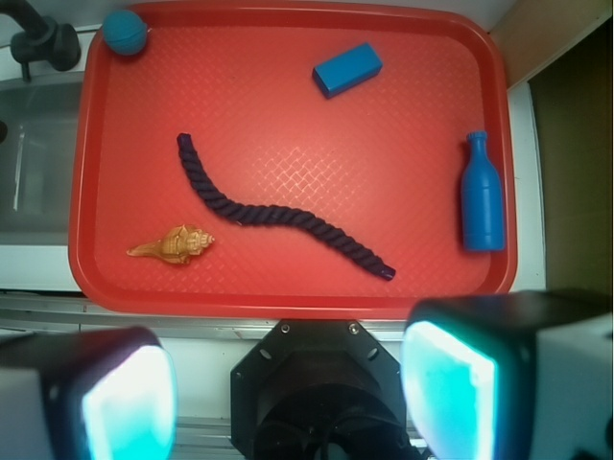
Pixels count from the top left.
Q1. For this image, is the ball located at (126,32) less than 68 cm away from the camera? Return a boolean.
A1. true

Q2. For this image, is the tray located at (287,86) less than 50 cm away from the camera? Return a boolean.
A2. true

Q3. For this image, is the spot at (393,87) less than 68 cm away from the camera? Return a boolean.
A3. true

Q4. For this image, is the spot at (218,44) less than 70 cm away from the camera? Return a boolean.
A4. true

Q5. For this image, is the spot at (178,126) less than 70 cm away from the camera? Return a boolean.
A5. true

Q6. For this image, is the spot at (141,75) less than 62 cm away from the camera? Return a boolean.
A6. true

